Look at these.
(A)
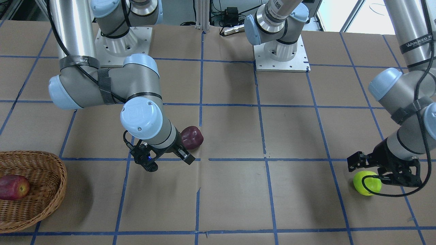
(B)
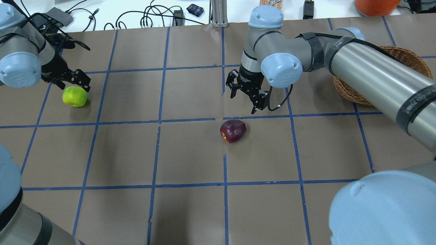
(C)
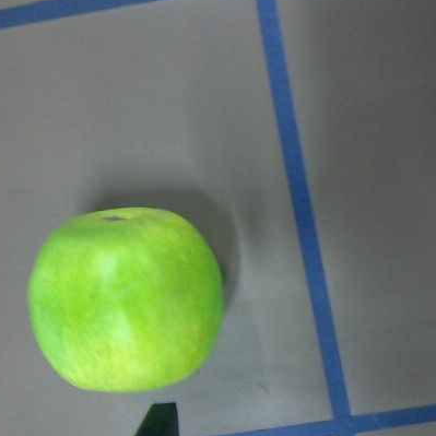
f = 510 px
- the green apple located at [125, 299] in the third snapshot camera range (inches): 8.1
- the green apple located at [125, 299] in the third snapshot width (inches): 3.2
